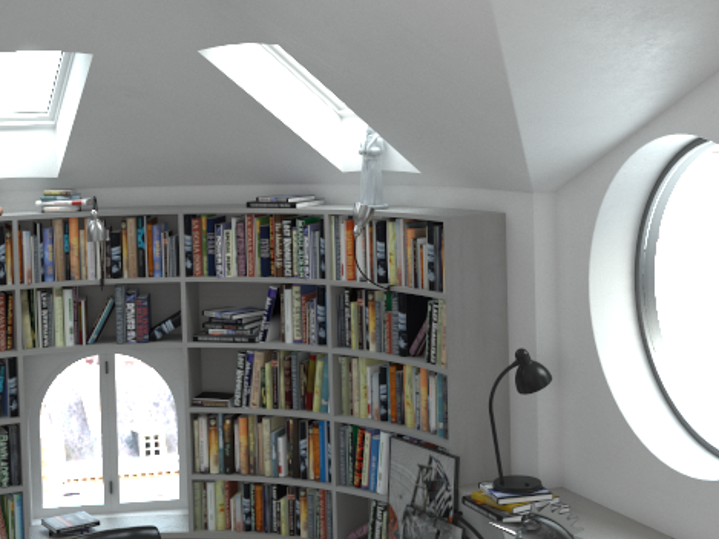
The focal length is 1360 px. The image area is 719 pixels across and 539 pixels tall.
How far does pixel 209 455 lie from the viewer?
7.99 meters

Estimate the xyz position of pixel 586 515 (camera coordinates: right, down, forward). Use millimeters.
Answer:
(1051, 1135, 6394)

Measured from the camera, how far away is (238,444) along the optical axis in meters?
7.94

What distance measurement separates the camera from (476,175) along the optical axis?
6888 mm

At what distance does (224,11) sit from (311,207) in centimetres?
163

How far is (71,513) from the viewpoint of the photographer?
8229mm

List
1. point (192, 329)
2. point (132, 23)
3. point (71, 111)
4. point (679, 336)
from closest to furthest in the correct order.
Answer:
point (132, 23)
point (71, 111)
point (192, 329)
point (679, 336)

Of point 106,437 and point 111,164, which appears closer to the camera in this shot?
point 111,164

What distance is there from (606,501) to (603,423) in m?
0.37

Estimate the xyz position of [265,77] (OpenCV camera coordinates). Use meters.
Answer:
(-0.50, -1.02, 7.16)

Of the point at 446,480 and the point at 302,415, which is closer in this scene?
the point at 446,480

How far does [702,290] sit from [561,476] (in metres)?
17.5

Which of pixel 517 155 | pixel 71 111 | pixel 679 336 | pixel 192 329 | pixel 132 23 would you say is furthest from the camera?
pixel 679 336

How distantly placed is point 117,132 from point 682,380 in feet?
57.8

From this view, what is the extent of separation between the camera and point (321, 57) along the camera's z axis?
20.5 ft

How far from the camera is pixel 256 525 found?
7968mm

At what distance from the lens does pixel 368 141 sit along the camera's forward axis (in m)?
7.34

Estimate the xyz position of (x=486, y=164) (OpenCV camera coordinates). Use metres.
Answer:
(0.62, -0.51, 6.57)

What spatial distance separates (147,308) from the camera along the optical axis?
792cm

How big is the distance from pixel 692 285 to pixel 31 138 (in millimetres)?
17587

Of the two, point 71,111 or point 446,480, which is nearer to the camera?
point 446,480

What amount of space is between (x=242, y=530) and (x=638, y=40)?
13.8 feet

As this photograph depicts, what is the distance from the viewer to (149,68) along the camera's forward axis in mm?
6991
